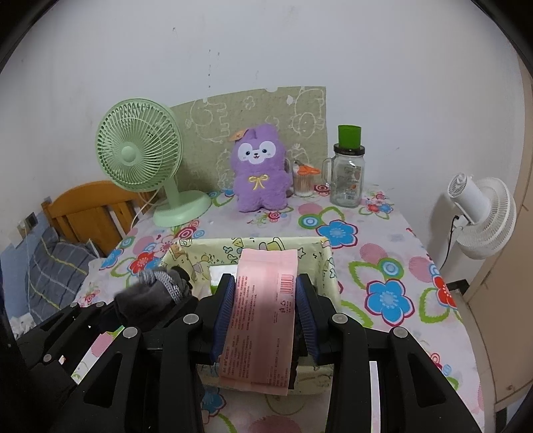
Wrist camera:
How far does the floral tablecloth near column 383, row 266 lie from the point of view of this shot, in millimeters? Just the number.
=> 296
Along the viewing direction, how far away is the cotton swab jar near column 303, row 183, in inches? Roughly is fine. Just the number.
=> 20
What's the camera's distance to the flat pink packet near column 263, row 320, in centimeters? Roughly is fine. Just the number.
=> 11
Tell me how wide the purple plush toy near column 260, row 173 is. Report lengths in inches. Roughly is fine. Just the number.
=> 5
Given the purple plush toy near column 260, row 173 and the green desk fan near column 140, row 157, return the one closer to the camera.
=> green desk fan
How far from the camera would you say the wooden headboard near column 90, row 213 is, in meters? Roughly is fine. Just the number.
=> 0.67
